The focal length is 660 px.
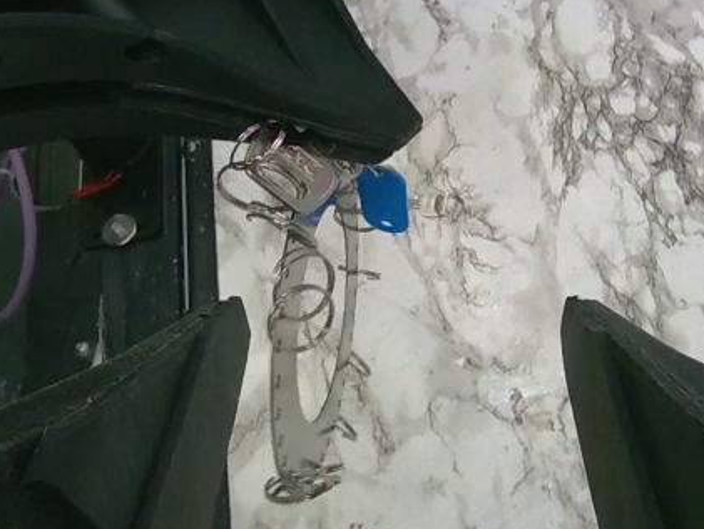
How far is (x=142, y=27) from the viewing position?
14.4 cm

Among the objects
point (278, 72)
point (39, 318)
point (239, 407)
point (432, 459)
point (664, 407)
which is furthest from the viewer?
point (39, 318)

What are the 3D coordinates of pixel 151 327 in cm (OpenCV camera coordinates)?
(-15.6, 4.8, 53.7)

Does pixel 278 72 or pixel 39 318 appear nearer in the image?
pixel 278 72

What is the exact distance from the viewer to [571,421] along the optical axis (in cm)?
44.3

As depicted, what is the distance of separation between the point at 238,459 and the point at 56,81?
14.86 inches

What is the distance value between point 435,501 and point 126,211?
34.7cm

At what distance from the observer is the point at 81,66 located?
0.479 feet

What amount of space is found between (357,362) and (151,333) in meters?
0.167

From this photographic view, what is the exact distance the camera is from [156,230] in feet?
1.854

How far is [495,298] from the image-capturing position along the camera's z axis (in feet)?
1.602

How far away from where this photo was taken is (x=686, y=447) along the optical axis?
0.246 ft

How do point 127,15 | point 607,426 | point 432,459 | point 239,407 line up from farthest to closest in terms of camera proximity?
1. point 239,407
2. point 432,459
3. point 127,15
4. point 607,426

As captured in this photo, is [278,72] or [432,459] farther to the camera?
[432,459]

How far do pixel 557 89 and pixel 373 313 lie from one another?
255 millimetres

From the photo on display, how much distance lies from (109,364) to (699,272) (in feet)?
1.517

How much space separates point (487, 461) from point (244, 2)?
0.360m

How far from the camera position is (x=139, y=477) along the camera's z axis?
100 millimetres

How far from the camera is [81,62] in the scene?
0.476ft

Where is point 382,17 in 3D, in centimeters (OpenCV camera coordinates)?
(2.9, -23.8, 62.2)

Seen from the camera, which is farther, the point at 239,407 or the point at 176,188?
the point at 176,188

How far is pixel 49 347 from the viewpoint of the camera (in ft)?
1.778

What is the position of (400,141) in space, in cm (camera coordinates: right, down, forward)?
(1.4, -3.6, 19.0)
